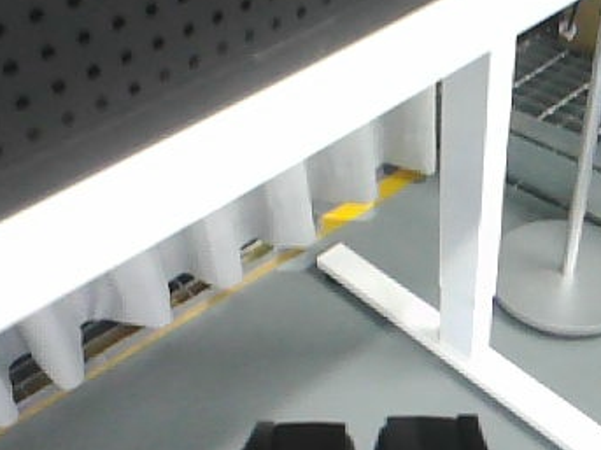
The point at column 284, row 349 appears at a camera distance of 1435 millimeters.
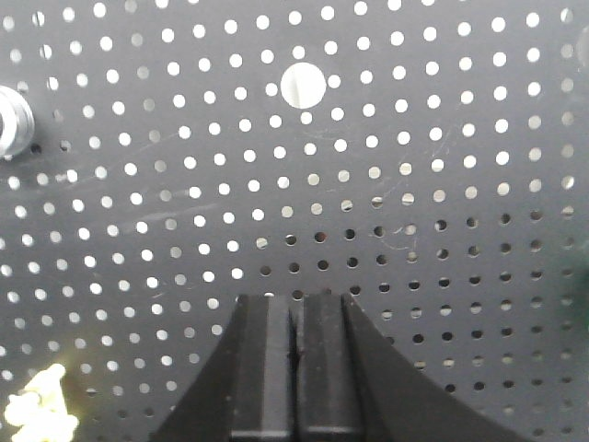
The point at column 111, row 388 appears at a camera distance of 276 millimeters.
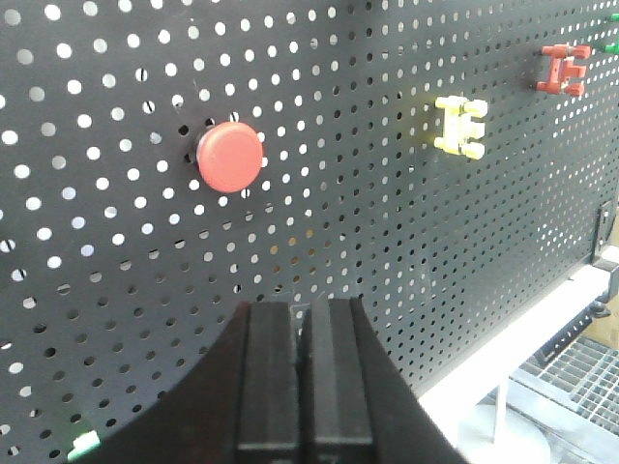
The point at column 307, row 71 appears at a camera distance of 304 millimeters.
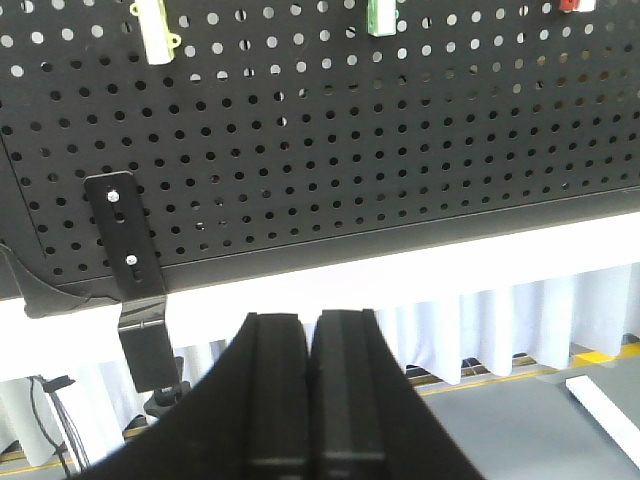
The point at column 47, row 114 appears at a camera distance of 292 millimeters.
